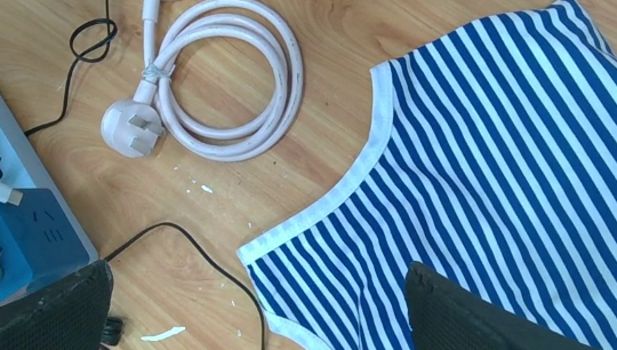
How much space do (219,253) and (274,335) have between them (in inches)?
2.63

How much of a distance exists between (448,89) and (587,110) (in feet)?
0.25

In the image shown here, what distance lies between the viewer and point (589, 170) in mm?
278

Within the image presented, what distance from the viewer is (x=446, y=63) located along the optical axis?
1.026ft

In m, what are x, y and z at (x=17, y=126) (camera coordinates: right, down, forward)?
(-0.210, -0.035, 0.342)

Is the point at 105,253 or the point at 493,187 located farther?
the point at 105,253

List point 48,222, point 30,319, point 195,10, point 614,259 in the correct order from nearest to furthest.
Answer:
point 30,319, point 614,259, point 48,222, point 195,10

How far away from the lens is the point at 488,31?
30.1cm

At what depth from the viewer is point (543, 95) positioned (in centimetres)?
28.8

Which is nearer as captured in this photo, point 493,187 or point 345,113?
point 493,187

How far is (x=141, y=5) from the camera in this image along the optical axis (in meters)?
0.34

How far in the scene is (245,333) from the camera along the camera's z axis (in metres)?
0.33

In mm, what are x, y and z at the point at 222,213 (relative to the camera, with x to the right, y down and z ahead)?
(-59, 26, 331)

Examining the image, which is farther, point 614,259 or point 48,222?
point 48,222

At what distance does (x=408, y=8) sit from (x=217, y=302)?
0.752 feet

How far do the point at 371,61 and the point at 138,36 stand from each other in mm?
162

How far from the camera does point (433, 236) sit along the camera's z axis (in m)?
0.30

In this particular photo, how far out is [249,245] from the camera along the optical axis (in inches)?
12.35

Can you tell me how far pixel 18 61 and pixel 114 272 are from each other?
0.17 meters

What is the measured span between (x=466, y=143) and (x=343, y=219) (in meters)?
0.09

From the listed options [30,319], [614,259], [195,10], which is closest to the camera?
[30,319]

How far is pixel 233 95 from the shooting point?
333mm

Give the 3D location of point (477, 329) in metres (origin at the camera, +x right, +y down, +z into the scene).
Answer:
(0.032, 0.030, 0.094)
